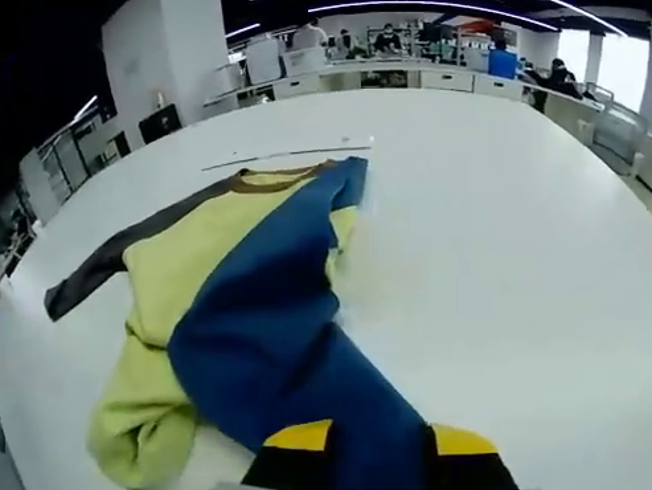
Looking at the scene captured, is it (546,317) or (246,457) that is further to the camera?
(546,317)

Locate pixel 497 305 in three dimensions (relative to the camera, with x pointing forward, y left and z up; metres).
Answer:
(0.149, -0.108, -0.035)

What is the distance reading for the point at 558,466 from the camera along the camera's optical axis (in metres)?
0.07

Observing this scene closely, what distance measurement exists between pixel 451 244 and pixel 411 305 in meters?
0.07

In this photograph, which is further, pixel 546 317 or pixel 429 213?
pixel 429 213

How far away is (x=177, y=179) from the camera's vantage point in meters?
0.46

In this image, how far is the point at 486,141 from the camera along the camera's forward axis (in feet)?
1.22

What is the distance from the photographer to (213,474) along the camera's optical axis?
10.1 centimetres

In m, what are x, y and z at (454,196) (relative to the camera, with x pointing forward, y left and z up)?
(0.251, -0.122, 0.051)

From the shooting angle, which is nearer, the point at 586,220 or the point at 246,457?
the point at 246,457

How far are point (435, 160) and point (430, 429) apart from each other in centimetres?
31.1

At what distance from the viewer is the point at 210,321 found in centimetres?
13.8

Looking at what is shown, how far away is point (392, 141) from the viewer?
0.39 m

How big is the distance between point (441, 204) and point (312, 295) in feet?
0.51

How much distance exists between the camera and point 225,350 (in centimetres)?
12.9

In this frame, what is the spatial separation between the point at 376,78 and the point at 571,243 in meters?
4.87

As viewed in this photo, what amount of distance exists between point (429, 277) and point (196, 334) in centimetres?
14.9

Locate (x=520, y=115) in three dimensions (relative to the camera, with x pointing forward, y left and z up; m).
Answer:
(0.528, -0.459, 0.356)

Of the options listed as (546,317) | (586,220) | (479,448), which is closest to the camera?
(479,448)

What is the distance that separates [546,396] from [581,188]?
0.31 metres

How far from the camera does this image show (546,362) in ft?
0.36

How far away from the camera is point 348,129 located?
465 mm

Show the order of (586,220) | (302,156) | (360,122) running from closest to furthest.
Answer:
(586,220)
(302,156)
(360,122)
